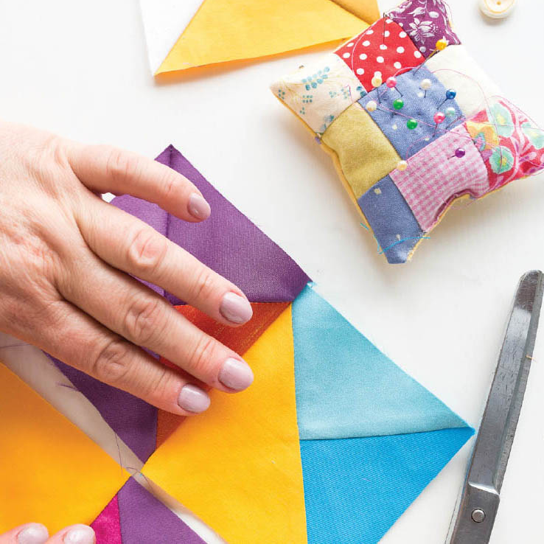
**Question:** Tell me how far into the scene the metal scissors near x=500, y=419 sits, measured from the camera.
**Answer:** 42.2 centimetres.

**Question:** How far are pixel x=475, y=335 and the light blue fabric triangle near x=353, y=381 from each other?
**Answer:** 5.4 centimetres.

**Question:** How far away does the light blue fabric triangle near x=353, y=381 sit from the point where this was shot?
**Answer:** 42.7 centimetres.

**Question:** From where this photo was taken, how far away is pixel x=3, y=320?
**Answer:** 40.3 centimetres.

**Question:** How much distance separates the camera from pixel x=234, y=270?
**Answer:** 42.9 centimetres.

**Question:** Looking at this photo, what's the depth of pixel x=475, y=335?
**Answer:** 43.4 centimetres.

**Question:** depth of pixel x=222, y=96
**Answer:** 44.9 centimetres.

